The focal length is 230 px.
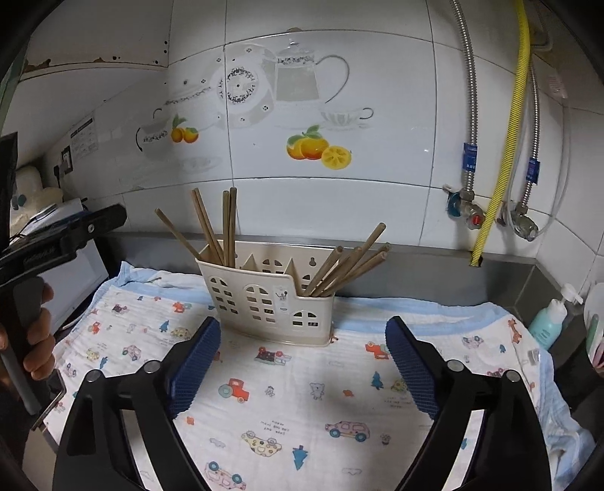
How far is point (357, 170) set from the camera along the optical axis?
33.7 cm

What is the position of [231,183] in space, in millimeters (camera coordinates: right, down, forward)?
(-124, -130, 384)

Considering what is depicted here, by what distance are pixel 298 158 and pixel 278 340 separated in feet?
0.95

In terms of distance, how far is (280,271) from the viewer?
0.35 metres

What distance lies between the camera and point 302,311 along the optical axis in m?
0.31

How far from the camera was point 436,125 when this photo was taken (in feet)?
0.88

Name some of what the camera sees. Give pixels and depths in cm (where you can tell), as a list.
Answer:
- cream holder (266,298): 30.4 cm
- soap bottle (549,317)
- tiled wall (332,204): 37.4 cm

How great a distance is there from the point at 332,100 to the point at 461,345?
17.66 inches

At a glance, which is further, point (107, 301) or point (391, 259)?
point (107, 301)

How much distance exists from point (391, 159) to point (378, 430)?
0.38m

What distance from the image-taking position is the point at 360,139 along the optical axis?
12.18 inches

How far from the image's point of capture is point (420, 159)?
0.30 metres

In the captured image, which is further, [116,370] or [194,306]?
[194,306]

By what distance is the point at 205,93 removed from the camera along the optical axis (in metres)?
0.30

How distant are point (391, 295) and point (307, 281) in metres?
0.18

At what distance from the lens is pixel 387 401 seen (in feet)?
0.83

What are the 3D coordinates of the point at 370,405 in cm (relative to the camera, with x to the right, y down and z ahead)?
(9.2, 19.7, 25.3)
